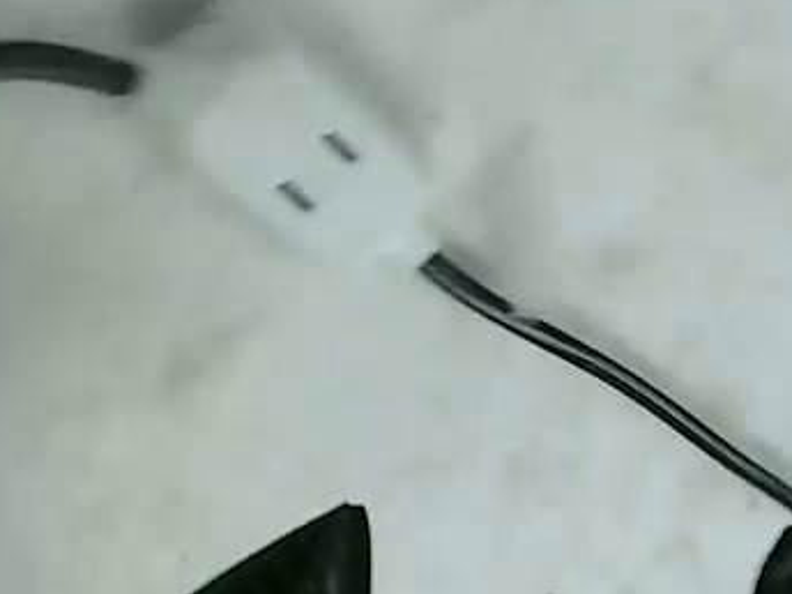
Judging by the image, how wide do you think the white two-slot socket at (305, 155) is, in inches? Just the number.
1.3
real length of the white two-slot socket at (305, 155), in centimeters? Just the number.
5.4
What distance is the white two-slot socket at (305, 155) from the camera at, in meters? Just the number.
0.218
